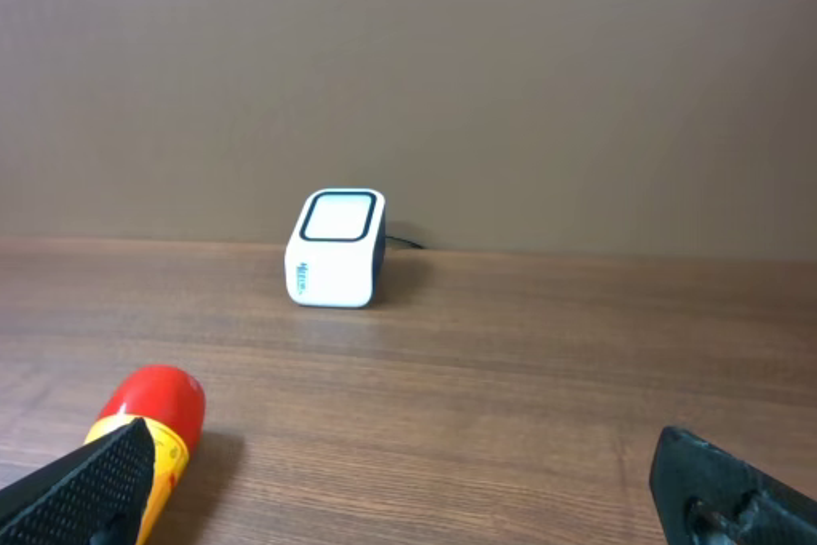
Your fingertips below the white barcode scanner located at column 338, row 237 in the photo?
yes
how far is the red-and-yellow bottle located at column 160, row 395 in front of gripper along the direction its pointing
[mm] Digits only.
182
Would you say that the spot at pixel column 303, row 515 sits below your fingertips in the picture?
yes
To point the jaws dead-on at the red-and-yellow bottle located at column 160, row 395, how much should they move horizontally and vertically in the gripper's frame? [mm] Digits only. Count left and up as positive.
[151, -137]
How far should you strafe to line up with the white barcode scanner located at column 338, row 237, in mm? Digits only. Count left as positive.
68
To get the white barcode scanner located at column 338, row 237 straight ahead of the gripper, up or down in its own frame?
down
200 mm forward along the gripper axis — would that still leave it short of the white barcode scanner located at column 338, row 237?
yes
